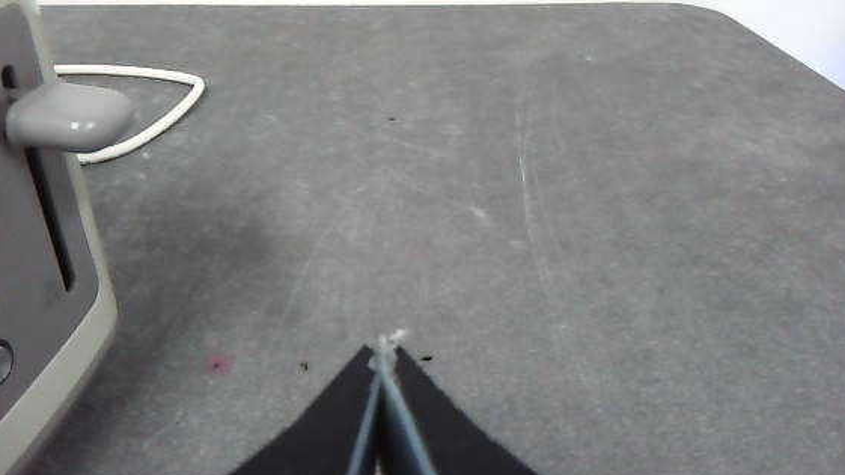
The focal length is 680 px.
- the toaster at (8, 296) offset from the gripper tips along pointing direction: 6.6 cm
- the toaster at (8, 296) lateral position vs fingertips: left by 11.4 cm
